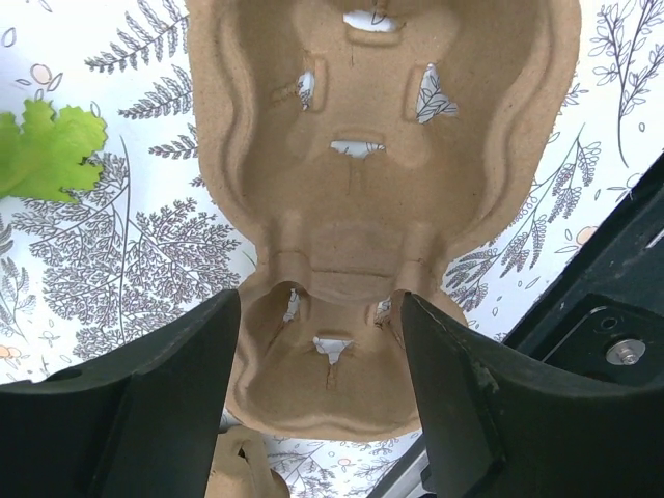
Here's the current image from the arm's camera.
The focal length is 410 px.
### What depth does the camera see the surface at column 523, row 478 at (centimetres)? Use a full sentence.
The surface at column 523, row 478 appears at a camera distance of 6.5 centimetres.

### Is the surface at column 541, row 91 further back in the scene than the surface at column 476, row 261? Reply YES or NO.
NO

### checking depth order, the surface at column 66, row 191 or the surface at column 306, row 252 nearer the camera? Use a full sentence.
Of the surface at column 306, row 252 and the surface at column 66, row 191, the one nearer the lens is the surface at column 306, row 252.

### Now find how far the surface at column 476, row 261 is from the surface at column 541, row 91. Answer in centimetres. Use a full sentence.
As the crow flies, the surface at column 541, row 91 to the surface at column 476, row 261 is 10.0 centimetres.

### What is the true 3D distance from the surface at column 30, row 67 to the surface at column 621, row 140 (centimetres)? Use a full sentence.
The distance of the surface at column 30, row 67 from the surface at column 621, row 140 is about 23.3 centimetres.

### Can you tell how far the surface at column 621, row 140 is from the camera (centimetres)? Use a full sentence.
Seen from the camera, the surface at column 621, row 140 lies at a depth of 16.2 centimetres.

